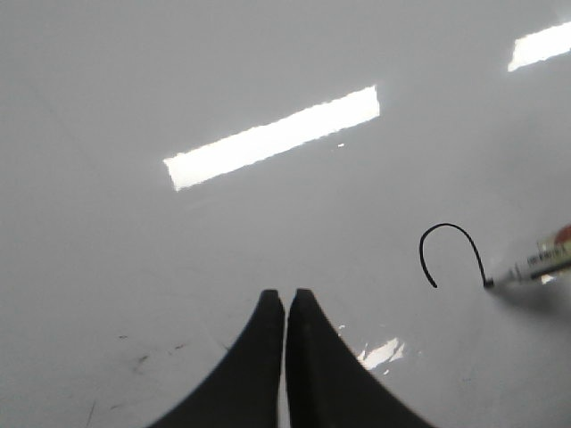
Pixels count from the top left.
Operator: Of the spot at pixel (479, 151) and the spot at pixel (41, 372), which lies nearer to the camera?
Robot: spot at pixel (41, 372)
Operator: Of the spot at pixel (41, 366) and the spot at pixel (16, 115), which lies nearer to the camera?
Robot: spot at pixel (41, 366)
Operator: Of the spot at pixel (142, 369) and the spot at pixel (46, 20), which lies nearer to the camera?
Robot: spot at pixel (142, 369)
